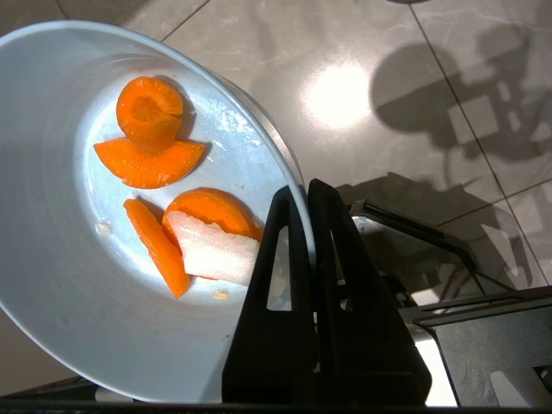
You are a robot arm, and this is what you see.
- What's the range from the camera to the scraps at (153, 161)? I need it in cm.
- 12.5 cm
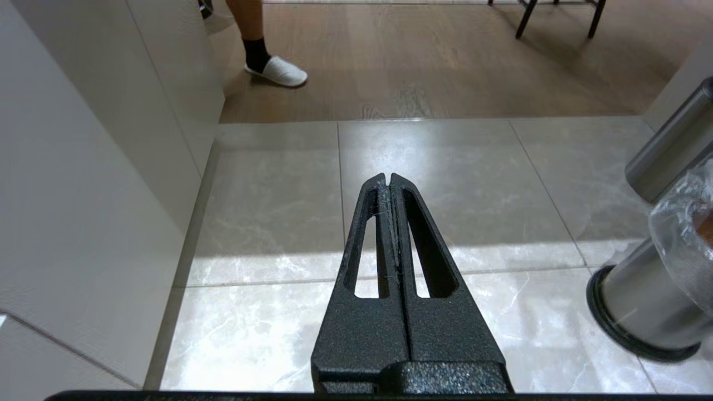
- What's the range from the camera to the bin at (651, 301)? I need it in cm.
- 71.4 cm
